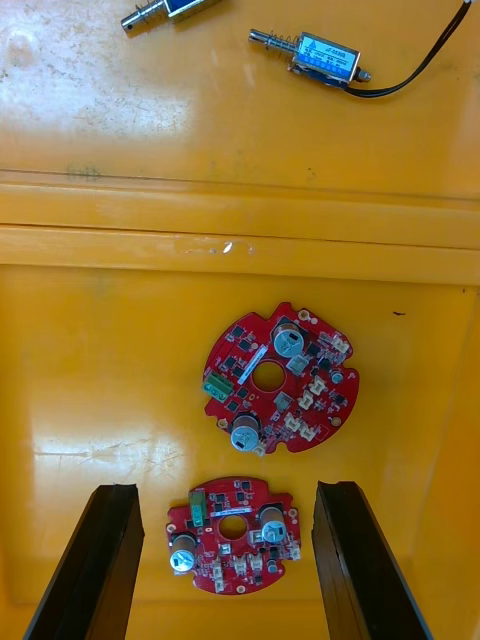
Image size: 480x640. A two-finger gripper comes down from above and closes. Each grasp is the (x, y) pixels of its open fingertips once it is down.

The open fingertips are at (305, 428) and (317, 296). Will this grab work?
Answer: No

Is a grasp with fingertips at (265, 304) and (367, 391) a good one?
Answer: Yes

